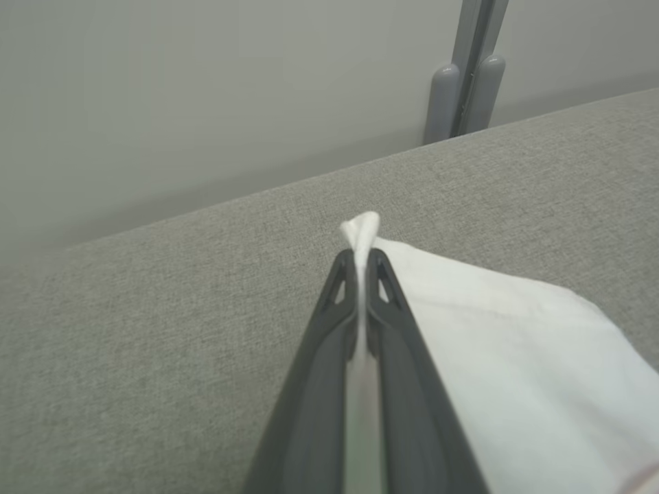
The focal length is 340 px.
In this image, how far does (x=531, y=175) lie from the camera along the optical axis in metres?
0.179

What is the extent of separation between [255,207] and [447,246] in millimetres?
112

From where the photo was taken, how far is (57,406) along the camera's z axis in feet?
0.502

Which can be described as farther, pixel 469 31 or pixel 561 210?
pixel 469 31

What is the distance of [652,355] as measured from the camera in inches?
4.56

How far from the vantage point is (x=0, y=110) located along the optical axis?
33.6cm

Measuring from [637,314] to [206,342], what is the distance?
18.6 cm

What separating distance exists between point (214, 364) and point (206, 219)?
8.9cm

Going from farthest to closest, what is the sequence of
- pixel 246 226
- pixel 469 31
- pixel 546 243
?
pixel 469 31 → pixel 246 226 → pixel 546 243

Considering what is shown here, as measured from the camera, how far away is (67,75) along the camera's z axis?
0.965 ft

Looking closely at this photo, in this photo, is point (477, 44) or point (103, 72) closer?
point (103, 72)

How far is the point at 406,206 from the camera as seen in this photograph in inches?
7.16

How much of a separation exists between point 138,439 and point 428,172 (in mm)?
188

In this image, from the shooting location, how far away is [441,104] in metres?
0.461

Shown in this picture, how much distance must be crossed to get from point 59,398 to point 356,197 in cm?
16.6

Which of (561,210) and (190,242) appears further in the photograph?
(190,242)

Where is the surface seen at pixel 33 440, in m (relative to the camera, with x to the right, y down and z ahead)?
(-0.121, 0.079, 0.147)

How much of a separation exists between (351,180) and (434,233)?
0.209ft

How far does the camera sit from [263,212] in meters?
0.200

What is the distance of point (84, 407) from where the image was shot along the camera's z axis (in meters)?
0.151

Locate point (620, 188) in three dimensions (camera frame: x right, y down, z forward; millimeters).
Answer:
(158, -32, 162)

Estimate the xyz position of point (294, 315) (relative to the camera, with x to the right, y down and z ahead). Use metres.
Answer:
(-0.015, 0.031, 0.156)

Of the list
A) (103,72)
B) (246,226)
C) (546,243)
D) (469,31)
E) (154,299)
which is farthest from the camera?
(469,31)
